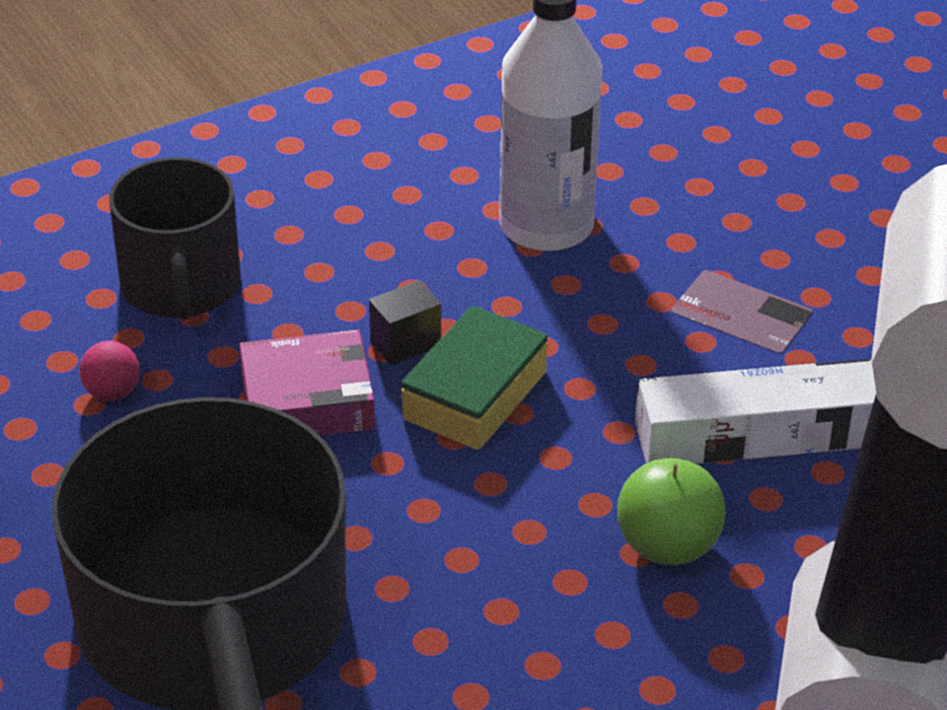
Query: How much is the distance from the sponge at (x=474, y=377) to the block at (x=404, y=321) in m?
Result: 0.07 meters
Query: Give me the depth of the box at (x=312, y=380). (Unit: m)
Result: 1.48 meters
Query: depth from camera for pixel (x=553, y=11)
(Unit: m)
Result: 1.51 meters
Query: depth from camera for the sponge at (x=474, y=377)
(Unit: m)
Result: 1.47 meters
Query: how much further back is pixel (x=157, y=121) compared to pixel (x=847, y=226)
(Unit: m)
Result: 1.69 meters
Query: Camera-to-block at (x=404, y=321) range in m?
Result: 1.51 meters
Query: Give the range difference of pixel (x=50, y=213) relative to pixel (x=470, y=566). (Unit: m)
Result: 0.26 meters
